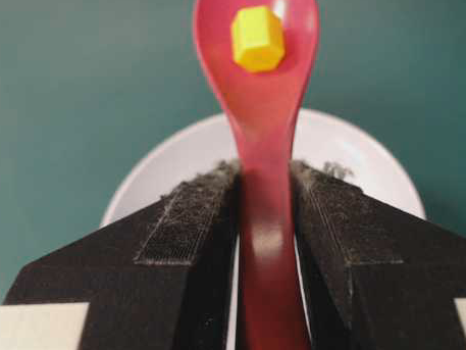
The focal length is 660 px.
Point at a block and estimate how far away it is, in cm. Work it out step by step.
Pixel: (259, 38)
Opposite edges: (255, 8), (260, 73)
Size in the image = √((260 − 255)² + (73 − 8)²) = 65 px
True size ≈ 1.5 cm
Depth = focal length × true size ÷ size in the image = 660 × 1.5 ÷ 65 = 15.2 cm
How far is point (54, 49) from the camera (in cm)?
48.0
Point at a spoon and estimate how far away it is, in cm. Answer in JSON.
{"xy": [260, 81], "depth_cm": 15.8}
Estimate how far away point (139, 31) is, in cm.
47.7
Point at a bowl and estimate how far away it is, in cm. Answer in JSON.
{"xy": [359, 157], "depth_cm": 33.0}
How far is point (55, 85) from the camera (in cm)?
46.0
